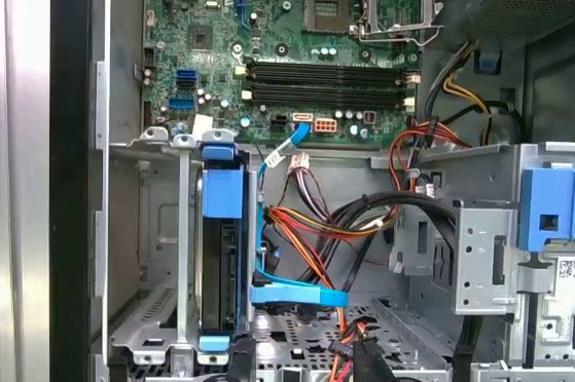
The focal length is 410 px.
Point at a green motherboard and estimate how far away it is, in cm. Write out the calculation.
Pixel: (252, 47)
Edge pixels: (144, 45), (418, 51)
Size in pixels = sqrt((418 - 144)^2 + (51 - 45)^2) = 274 px
Physical size ≈ 24.1 cm
Depth = focal length * physical size / size in pixels = 410 * 24.1 / 274 = 36.1 cm
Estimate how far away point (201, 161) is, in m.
0.226
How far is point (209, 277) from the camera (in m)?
0.228
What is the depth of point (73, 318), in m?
0.204
